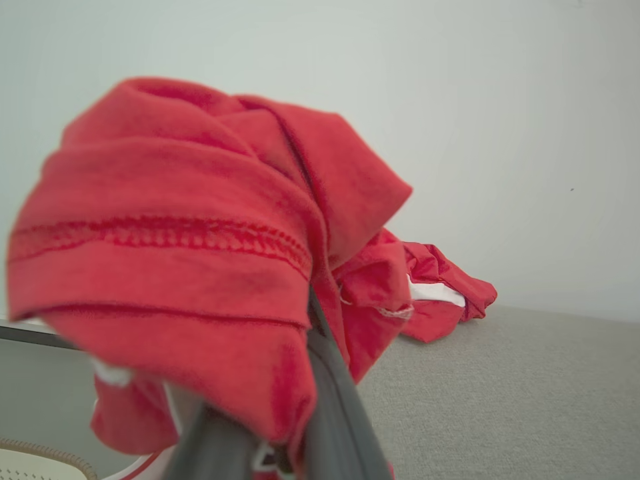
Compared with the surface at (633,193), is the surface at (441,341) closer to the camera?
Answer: yes
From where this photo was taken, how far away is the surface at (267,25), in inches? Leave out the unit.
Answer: 21.5
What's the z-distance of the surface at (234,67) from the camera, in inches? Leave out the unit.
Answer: 22.2
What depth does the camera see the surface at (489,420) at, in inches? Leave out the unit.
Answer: 11.9
